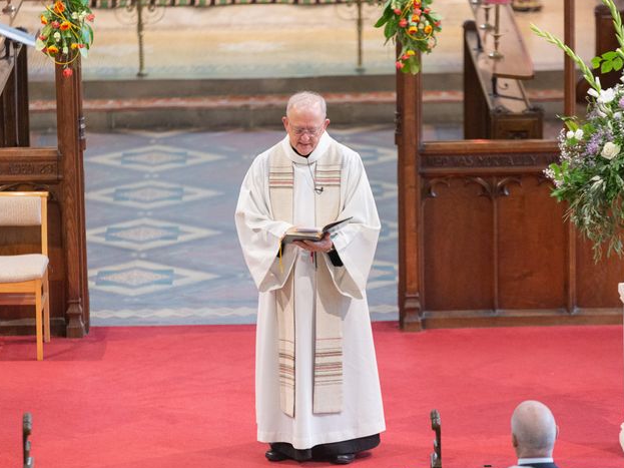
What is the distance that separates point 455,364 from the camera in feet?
57.9

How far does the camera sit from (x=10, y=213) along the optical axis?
18251 millimetres

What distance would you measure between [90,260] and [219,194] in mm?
3841

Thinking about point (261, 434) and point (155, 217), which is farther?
point (155, 217)

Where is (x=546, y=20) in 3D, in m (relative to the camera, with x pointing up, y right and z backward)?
(1.81, 1.99, -24.78)

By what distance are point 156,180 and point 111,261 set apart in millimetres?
4713

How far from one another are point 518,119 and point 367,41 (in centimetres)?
1731

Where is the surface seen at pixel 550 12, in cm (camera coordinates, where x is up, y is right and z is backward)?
(186, 200, -2442)

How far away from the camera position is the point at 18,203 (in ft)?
59.9

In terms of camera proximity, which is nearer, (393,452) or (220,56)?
(393,452)

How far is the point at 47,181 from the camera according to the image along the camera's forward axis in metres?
18.8

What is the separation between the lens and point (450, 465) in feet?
47.0

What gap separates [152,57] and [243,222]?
2187 cm

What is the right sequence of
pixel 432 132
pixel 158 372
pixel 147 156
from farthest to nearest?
pixel 147 156 → pixel 432 132 → pixel 158 372

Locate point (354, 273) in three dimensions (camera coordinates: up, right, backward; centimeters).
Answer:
(-19, 20, -1409)

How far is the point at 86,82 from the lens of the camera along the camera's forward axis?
110 feet

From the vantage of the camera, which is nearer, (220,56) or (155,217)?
(155,217)

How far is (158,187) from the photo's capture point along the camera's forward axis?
27.3 m

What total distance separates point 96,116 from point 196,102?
1.58 metres

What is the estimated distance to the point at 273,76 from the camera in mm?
34437

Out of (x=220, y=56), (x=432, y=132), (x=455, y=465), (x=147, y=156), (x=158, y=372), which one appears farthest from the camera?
(x=220, y=56)

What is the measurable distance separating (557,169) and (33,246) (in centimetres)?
573

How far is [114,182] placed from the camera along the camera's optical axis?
27641 mm
